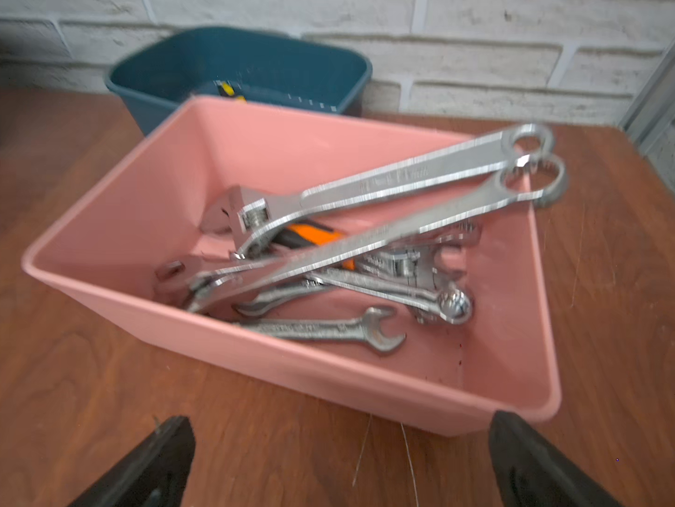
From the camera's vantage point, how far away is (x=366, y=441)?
0.174 meters

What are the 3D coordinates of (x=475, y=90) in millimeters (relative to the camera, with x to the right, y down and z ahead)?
(170, -186, 380)

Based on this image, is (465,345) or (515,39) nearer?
(465,345)

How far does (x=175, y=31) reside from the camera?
1.308 ft

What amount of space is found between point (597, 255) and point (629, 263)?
25 mm

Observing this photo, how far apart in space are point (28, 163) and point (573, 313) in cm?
51.1

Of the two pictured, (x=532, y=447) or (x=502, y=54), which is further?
(x=502, y=54)

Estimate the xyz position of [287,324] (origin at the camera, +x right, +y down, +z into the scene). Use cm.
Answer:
(-3.4, 4.4, 21.2)

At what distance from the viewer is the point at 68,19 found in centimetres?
41.8

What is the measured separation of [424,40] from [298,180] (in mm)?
234

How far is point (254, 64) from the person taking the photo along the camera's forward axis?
15.78 inches

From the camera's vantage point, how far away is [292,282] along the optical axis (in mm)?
226

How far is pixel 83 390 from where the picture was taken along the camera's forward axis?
19.4 cm

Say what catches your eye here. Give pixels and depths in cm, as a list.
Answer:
- small open-end wrench (327, 329): 20.7 cm
- long adjustable wrench (395, 179): 20.9 cm
- dark blue tub (250, 63): 40.2 cm

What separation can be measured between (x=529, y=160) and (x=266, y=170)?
190 millimetres

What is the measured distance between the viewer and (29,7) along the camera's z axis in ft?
1.377

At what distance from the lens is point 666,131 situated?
1.060 ft
